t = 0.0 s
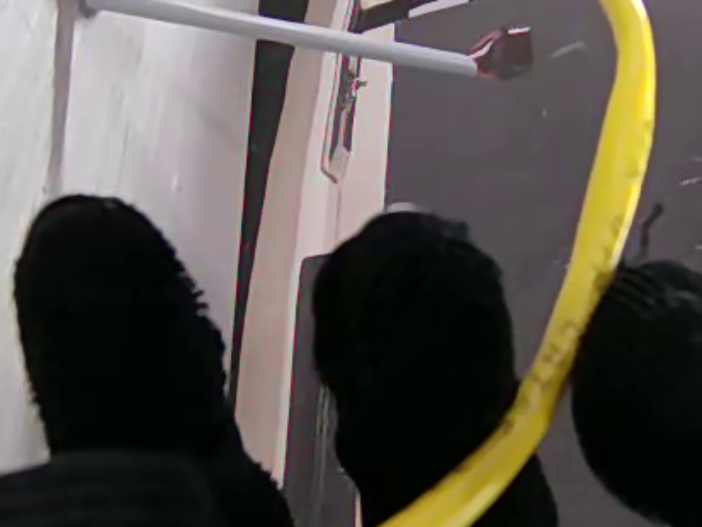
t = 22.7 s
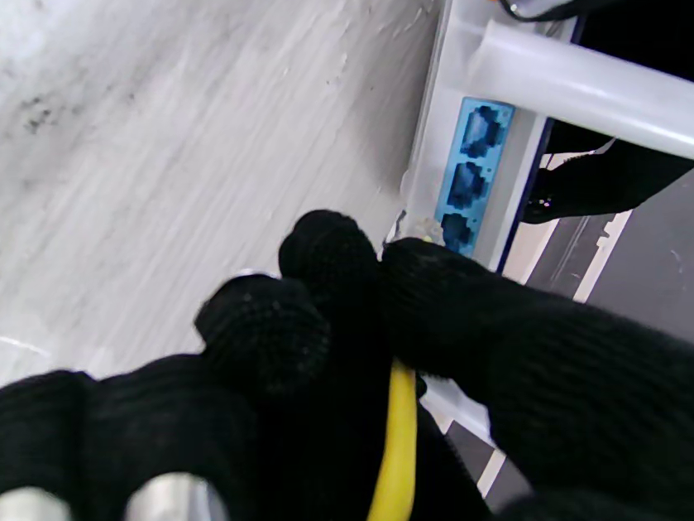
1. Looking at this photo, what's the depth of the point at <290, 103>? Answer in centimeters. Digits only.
15.5
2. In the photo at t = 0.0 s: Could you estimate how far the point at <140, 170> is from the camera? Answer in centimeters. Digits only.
50.7
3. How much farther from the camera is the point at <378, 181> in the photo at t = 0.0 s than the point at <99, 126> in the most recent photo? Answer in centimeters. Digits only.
59.6
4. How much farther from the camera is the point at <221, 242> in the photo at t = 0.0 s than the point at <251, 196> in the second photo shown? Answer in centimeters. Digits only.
46.7
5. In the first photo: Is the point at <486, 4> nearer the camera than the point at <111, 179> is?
no
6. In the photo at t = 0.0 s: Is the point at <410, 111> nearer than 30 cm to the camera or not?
no
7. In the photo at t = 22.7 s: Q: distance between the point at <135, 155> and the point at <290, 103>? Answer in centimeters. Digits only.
6.0
